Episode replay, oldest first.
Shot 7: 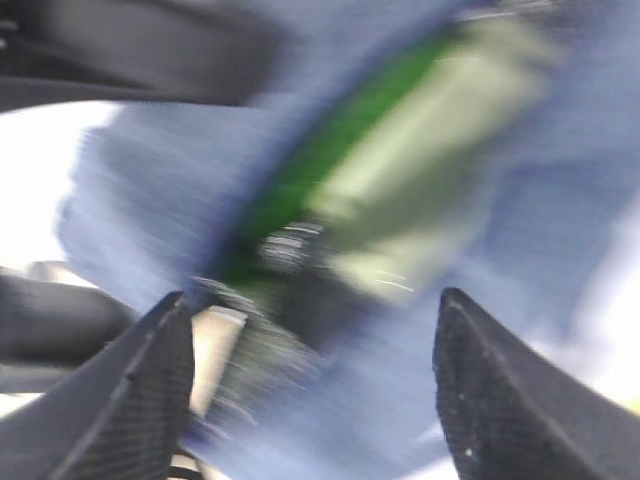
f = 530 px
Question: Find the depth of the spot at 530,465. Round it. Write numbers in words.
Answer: seven centimetres

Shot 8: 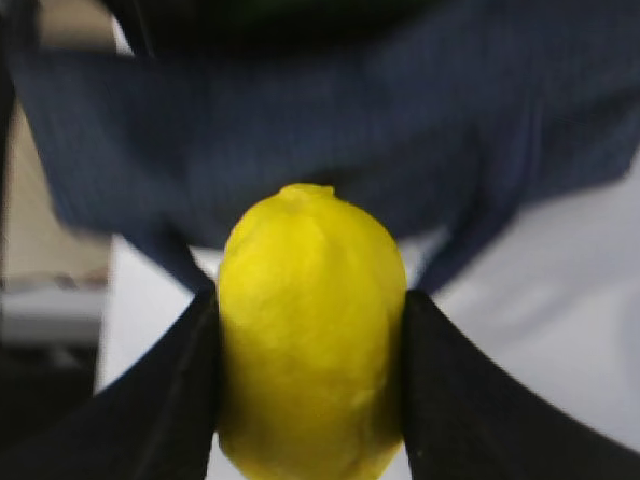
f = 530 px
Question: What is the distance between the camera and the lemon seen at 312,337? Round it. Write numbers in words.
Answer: ten centimetres

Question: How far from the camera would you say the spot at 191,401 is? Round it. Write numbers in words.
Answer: nine centimetres

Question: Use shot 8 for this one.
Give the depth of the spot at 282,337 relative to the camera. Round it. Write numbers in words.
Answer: ten centimetres

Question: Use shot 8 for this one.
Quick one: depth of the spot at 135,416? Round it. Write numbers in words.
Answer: seven centimetres

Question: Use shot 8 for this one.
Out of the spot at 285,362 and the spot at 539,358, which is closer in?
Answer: the spot at 285,362

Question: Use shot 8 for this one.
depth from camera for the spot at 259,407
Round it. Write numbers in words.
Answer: ten centimetres

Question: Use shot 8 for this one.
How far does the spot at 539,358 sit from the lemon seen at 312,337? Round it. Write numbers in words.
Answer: twenty-one centimetres

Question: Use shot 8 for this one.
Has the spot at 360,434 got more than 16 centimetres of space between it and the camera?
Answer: no

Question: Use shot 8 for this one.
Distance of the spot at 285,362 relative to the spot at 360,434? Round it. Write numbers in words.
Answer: two centimetres

